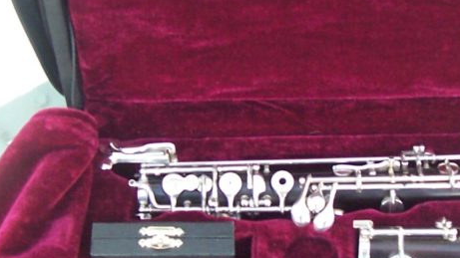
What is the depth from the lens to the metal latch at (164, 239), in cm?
57.4
